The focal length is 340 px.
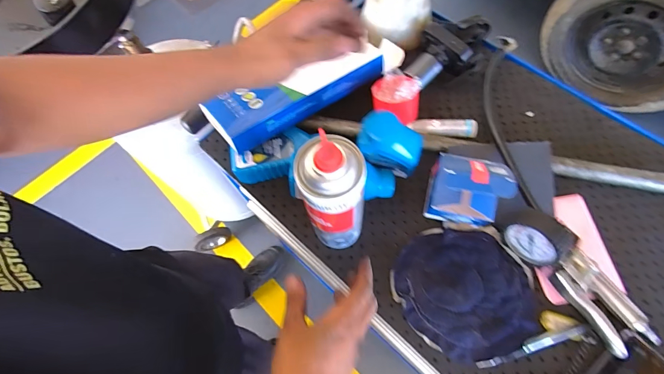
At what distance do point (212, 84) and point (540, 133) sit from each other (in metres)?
0.472

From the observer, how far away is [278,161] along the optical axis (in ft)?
1.564

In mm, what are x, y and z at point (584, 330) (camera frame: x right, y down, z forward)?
(299, 170, 404)

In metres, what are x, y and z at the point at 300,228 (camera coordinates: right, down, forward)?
(-0.045, 0.060, 0.487)

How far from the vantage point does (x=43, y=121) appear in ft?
1.064

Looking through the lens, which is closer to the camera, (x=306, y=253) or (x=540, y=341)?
(x=540, y=341)

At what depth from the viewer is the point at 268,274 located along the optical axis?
1322mm

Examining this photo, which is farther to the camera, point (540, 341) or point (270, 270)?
point (270, 270)

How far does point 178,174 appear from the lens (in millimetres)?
1112

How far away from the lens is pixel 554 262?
16.19 inches

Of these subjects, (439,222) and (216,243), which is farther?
(216,243)

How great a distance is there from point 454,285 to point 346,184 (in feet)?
0.742

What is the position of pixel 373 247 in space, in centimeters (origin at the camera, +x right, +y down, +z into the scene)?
(5.8, 8.5, 47.8)

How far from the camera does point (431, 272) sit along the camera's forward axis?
1.446ft

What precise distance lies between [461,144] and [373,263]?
21.2cm

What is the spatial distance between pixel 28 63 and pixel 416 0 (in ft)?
1.558

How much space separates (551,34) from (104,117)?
165.3 cm

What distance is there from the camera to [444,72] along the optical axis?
0.546 m

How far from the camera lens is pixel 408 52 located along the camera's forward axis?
57.0 cm

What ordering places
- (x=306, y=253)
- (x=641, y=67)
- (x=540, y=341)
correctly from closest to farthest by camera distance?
(x=540, y=341), (x=306, y=253), (x=641, y=67)

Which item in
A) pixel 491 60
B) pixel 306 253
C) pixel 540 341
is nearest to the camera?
pixel 540 341

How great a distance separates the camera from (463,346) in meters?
0.408

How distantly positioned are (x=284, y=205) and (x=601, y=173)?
43.8cm
